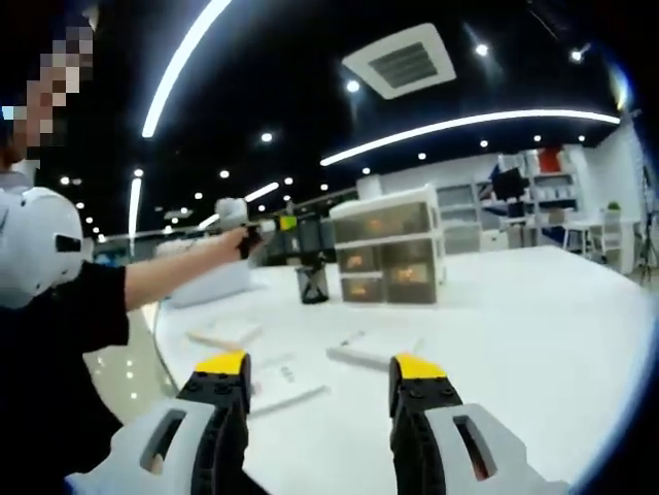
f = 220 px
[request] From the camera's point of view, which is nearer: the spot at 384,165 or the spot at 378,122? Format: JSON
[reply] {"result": "spot at 378,122"}
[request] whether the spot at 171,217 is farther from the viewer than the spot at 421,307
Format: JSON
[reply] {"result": true}
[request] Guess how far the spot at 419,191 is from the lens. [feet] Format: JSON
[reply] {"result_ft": 1.2}
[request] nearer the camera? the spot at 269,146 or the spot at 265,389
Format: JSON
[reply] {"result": "spot at 265,389"}
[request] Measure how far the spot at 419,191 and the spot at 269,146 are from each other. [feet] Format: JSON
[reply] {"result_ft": 12.6}
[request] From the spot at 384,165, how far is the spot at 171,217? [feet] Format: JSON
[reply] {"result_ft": 20.1}
